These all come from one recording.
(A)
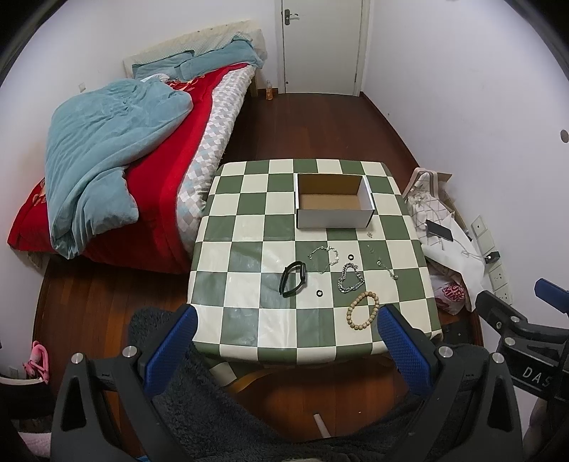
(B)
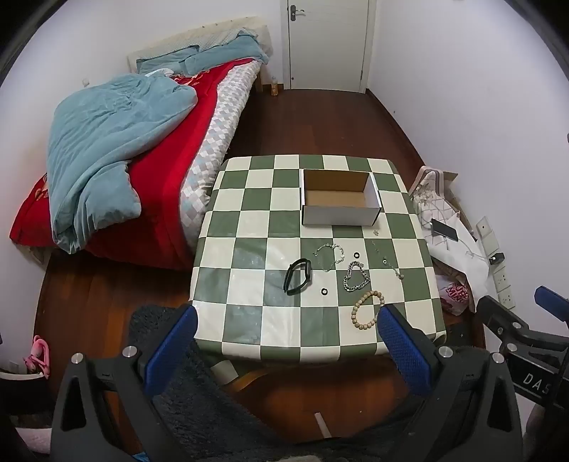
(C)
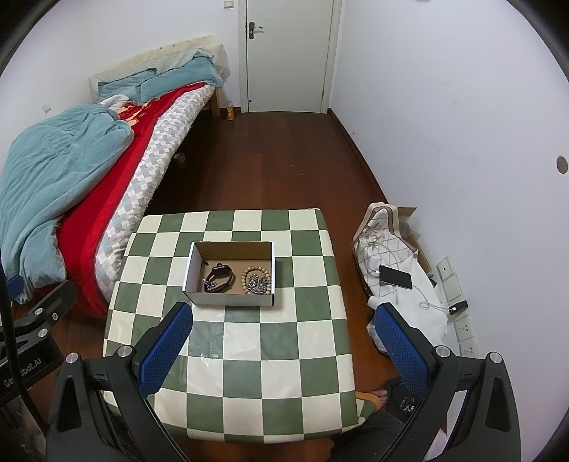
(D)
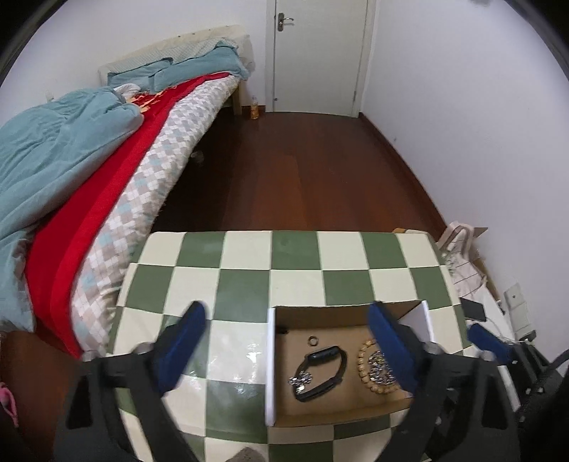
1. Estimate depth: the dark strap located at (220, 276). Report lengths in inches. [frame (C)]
Depth: 19.4 inches.
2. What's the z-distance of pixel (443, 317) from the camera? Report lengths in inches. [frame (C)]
Its depth is about 24.1 inches.
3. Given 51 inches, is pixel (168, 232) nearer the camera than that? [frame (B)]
Yes.
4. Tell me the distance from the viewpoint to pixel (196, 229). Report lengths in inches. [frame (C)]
Close to 22.5 inches.
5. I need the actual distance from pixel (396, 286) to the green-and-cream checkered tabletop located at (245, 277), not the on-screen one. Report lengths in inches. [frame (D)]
It's about 9.1 inches.
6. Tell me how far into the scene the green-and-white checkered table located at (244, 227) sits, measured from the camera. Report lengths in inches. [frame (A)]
The green-and-white checkered table located at (244, 227) sits about 21.4 inches away.
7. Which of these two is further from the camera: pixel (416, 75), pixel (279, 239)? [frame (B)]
Pixel (416, 75), by depth.
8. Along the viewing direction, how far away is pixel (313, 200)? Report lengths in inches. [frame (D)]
43.0 inches or so.
